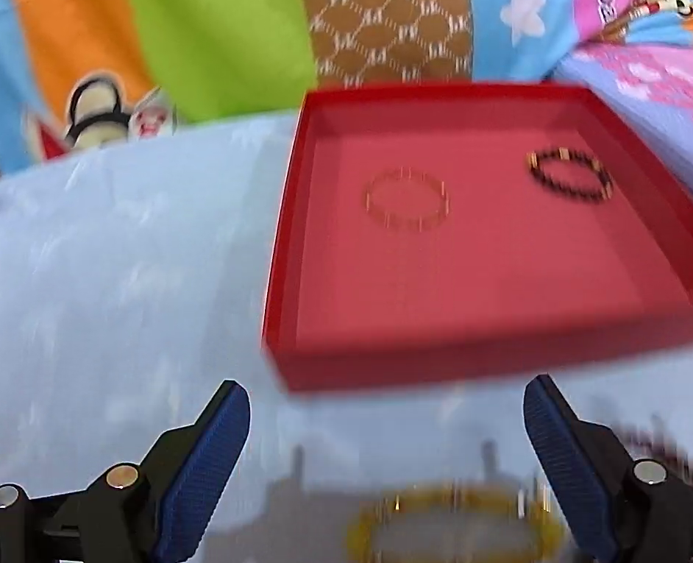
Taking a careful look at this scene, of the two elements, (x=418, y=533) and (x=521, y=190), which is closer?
(x=418, y=533)

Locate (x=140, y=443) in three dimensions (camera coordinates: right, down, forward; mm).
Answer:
(-105, 82, 202)

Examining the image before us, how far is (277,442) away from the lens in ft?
0.650

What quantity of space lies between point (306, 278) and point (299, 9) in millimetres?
227

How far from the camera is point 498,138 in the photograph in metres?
0.348

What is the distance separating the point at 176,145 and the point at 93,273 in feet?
0.435

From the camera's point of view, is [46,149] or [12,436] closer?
[12,436]

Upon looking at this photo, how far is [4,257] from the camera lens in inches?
12.49

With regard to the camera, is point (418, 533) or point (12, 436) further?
point (12, 436)

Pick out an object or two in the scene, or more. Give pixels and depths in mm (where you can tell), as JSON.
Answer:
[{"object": "thin gold bangle", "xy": [407, 199]}, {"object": "red tray", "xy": [501, 350], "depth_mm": 176}, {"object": "black bead bracelet", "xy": [571, 175]}, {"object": "pale blue cloth", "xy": [89, 299], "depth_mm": 275}]

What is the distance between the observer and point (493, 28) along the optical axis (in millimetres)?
342

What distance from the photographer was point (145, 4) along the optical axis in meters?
0.292

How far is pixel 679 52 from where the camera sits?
39.9 centimetres

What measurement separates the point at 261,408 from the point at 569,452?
15.9cm

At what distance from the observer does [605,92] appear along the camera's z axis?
336mm

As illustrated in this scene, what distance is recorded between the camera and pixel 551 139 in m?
0.341

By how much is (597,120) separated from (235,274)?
0.305 metres

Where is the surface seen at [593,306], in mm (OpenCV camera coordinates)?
(137, 15, 226)
